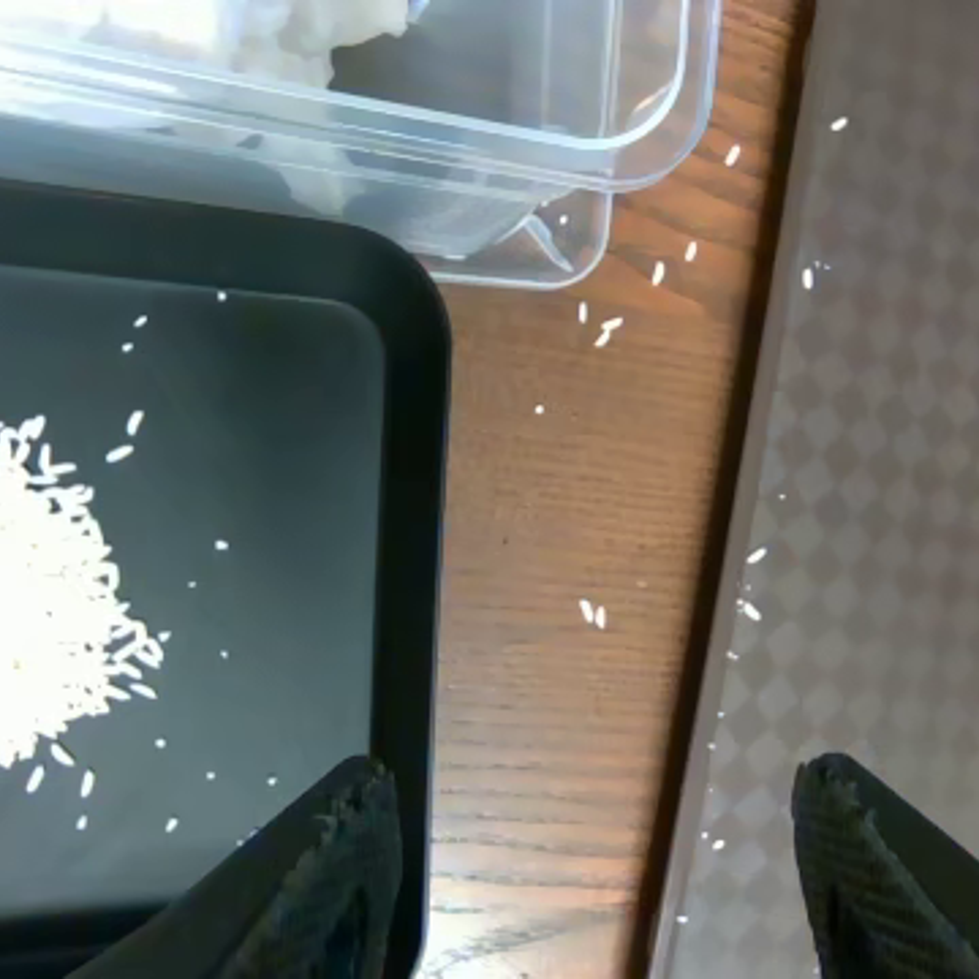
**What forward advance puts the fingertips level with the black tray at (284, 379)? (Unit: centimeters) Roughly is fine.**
14 centimeters

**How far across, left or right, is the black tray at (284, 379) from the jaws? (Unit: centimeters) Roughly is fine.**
8 centimeters left

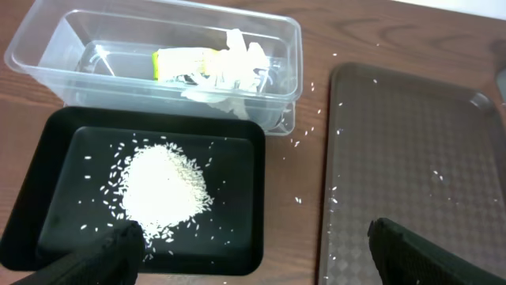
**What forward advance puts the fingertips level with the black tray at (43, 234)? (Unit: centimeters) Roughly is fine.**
15 centimeters

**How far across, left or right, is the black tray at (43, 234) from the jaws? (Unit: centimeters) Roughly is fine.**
25 centimeters left

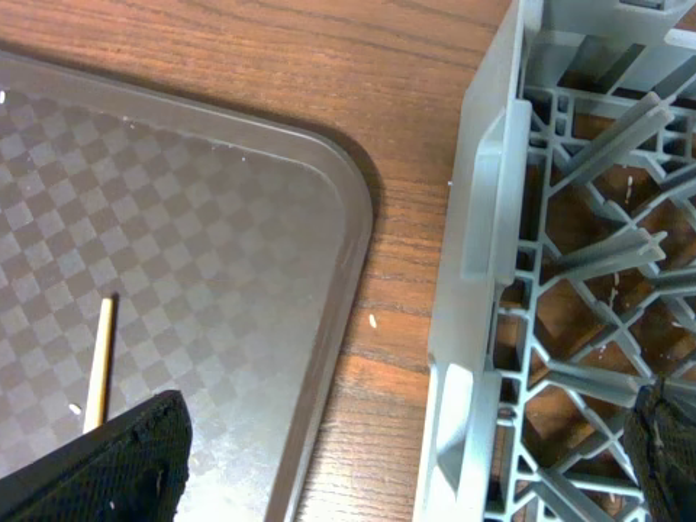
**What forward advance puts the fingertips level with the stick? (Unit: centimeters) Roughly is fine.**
13 centimeters

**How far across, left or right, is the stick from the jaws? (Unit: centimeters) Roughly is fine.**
15 centimeters left

